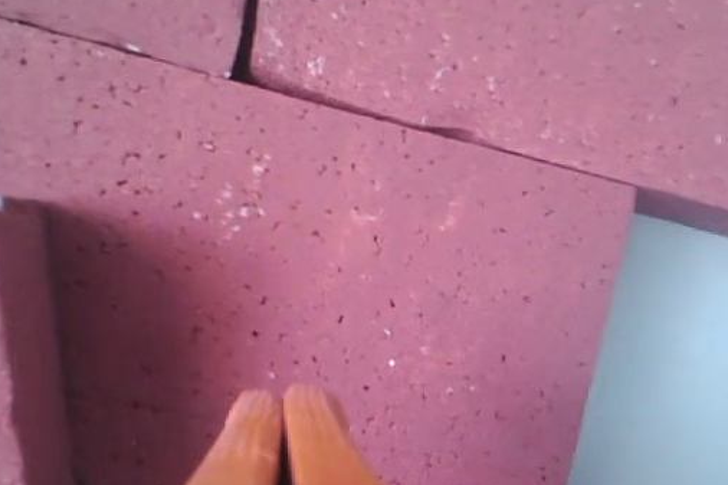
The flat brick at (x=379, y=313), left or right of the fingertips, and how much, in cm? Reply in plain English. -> The side-to-side move that centers the gripper on the flat brick at (x=379, y=313) is 2.7 cm right.
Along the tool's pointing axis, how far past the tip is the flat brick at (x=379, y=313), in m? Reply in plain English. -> Along the gripper's pointing direction, the flat brick at (x=379, y=313) lies ahead of the fingertips by 0.082 m.
